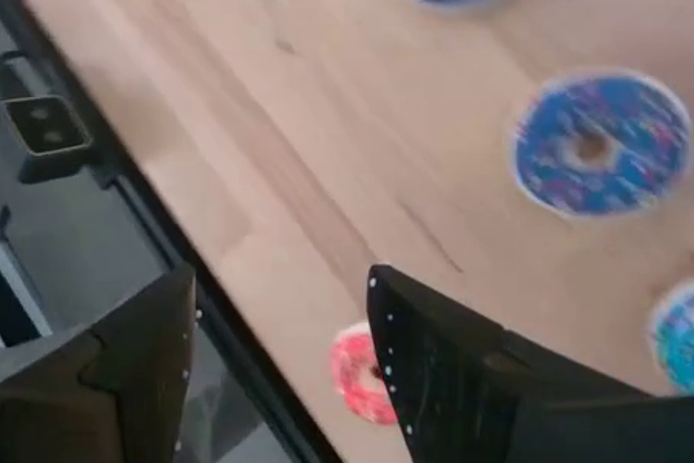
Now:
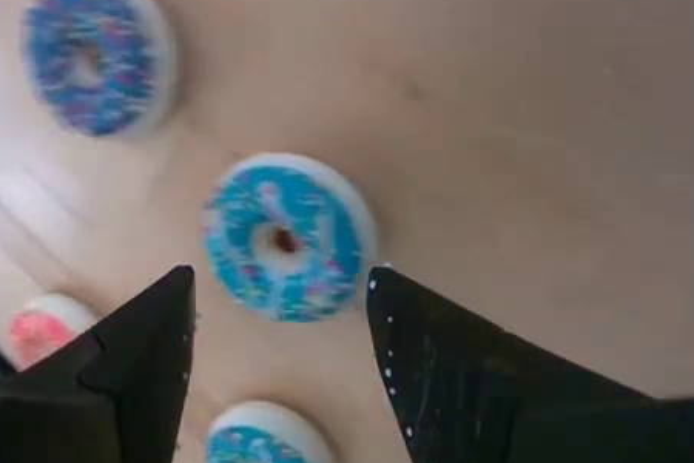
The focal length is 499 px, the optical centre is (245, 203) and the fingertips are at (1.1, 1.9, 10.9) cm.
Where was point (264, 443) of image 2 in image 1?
out of view
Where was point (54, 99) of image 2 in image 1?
[536, 172]
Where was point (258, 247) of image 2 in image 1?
out of view
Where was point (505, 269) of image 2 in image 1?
out of view
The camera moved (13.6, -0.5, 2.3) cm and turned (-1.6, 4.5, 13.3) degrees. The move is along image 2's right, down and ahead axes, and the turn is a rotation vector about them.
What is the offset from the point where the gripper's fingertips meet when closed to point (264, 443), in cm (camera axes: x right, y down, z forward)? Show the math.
Same point in image 1: out of view, so can't triangulate
Depth by eye ≈ 16.4 cm
Right of the camera = (x - centre x) · depth / focal length = (264 - 245) · 16.4 / 499 = 0.6 cm
Down from the camera = (y - centre y) · depth / focal length = (443 - 203) · 16.4 / 499 = 7.9 cm
Offset = (right, down, depth) - fingertips = (0.6, 7.9, 16.4) - (1.1, 1.9, 10.9) = (-0.5, 6.0, 5.5) cm
Between the fingers? no
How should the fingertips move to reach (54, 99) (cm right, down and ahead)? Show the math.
Same point in image 1: (536, 172)
Lens distortion: small
Without the rotation = (536, 172) rotated by (1.6, -4.5, -13.3) degrees = (471, 100)
Disparity in x = 471 - 54 = 417 px
Pixels from centre = 471 - 245 = 226 px
Depth = (focal length · move right - pixels from centre · move ahead) / disparity = (499 · 13.6 - 226 · 2.3) / 417 = (6786.4 - 519.8) / 417 = 6266.6 / 417 = 15.0 cm
Right of the camera = (x - centre x) · depth / focal length = (54 - 245) · 15.0 / 499 = -5.7 cm
Down from the camera = (y - centre y) · depth / focal length = (99 - 203) · 15.0 / 499 = -3.1 cm
Offset = (right, down, depth) - fingertips = (-5.7, -3.1, 15.0) - (1.1, 1.9, 10.9) = (-6.8, -5.0, 4.1) cm
Between the fingers? no
